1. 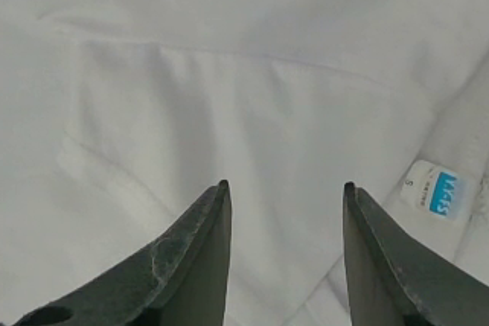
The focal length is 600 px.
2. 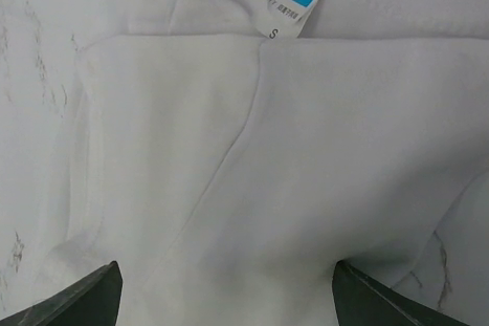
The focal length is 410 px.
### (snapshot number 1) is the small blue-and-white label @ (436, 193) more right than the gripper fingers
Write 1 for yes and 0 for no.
1

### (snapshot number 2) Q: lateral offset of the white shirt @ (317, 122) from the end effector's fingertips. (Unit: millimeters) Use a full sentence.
Compared with the fingertips, the white shirt @ (317, 122) sits off to the side by 35 millimeters right.

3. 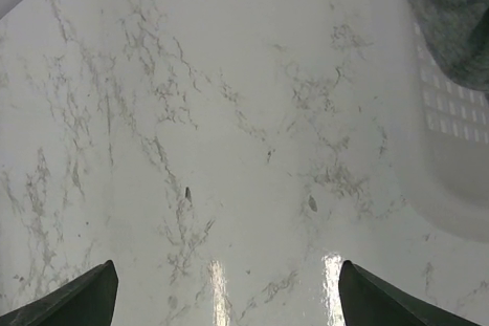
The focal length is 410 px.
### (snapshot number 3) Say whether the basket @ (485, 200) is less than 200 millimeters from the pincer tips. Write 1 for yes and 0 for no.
1

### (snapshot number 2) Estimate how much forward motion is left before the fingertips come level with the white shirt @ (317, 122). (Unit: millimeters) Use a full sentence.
Only counting the approach direction, the white shirt @ (317, 122) is forward of the fingertip plane by 46 millimeters.

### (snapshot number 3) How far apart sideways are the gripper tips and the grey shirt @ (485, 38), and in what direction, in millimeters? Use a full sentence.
In the left-right direction, the grey shirt @ (485, 38) is displaced from the claw by 111 millimeters right.

